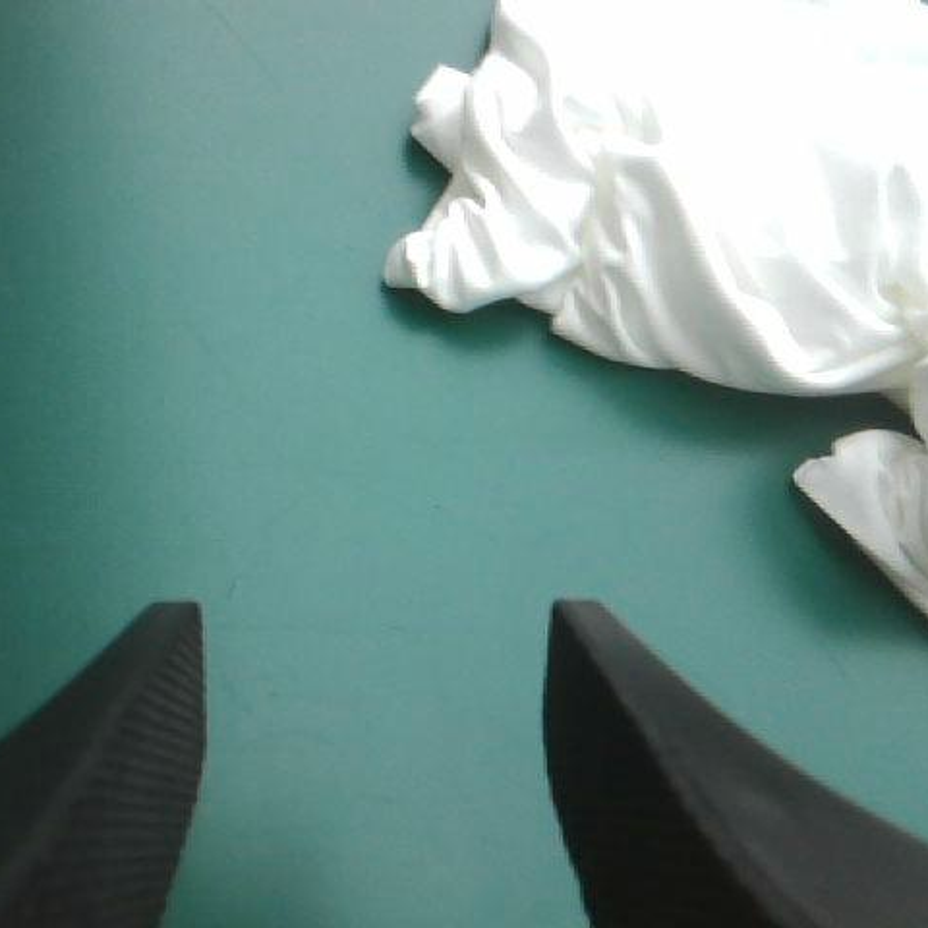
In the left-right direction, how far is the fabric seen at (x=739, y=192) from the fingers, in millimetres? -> Maybe 127 mm right.
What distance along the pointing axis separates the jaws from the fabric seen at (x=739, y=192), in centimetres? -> About 23.6 cm along the axis.
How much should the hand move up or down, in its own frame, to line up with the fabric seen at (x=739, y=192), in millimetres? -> Move the gripper 27 mm up.
